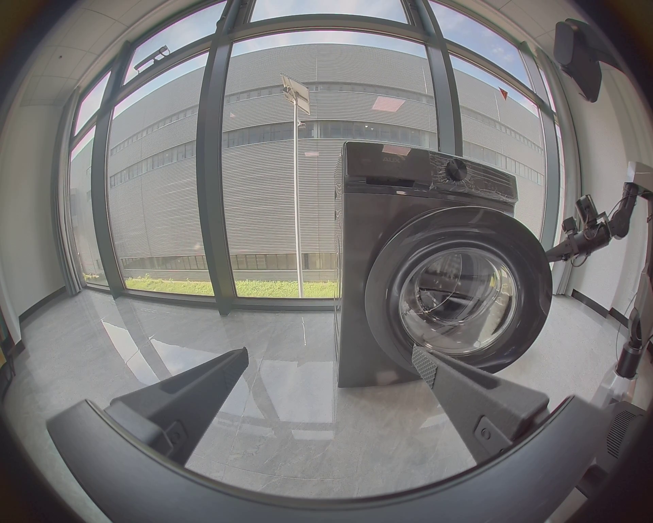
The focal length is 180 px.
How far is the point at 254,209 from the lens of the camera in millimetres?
1040

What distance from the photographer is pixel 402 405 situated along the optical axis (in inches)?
20.71

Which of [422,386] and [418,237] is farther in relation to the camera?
[422,386]

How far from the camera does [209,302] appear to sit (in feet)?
3.811

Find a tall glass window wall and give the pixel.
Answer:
[164,171]

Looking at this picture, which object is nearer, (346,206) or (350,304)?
(346,206)

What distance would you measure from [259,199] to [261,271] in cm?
47.5

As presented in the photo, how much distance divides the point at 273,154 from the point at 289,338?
107.6 cm

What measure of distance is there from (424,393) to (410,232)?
65.8 cm

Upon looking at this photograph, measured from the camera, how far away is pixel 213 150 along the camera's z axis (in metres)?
0.845

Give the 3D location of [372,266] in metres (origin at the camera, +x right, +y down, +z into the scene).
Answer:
(0.112, 0.014, 0.414)

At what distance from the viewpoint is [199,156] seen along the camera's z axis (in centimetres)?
78.5

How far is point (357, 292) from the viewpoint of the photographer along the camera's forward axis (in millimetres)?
472

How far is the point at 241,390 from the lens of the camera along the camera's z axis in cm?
59.1

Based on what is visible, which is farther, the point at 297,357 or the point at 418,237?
the point at 297,357

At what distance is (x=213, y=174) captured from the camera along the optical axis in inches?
34.95

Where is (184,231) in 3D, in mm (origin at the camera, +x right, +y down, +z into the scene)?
(-1025, -216, 1068)

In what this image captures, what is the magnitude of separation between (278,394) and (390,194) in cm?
79.5
